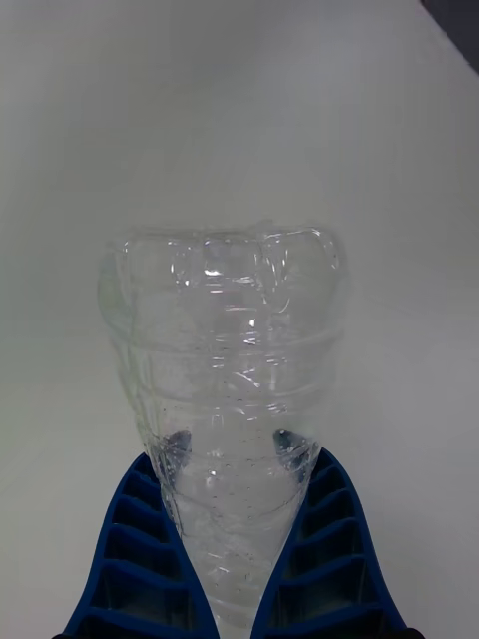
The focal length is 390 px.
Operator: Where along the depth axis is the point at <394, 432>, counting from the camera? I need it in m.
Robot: 0.165 m
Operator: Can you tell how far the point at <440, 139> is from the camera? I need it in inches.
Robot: 6.8 in
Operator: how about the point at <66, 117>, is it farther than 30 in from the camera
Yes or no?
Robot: No
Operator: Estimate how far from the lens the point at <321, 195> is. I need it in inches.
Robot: 7.6 in
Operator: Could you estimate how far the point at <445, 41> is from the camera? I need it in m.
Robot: 0.178 m
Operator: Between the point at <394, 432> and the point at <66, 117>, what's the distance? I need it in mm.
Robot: 296 mm
